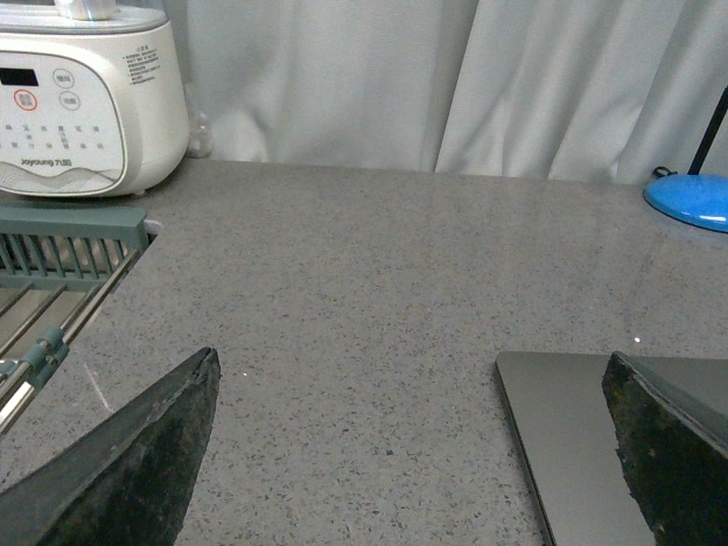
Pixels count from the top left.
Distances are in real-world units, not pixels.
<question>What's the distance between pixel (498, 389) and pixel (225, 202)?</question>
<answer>36.6 cm or so.</answer>
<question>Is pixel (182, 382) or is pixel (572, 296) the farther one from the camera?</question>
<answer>It would be pixel (572, 296).</answer>
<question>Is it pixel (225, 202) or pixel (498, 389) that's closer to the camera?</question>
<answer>That's pixel (498, 389).</answer>
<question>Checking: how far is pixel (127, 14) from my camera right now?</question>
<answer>It's roughly 46.7 cm from the lens.</answer>
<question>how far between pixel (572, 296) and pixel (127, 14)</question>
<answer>Roughly 51.2 cm.</answer>
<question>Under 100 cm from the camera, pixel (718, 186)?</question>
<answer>Yes</answer>
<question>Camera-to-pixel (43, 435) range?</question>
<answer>The camera is 26.5 cm from pixel (43, 435).</answer>
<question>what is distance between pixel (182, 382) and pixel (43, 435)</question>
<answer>approx 24.9 cm</answer>
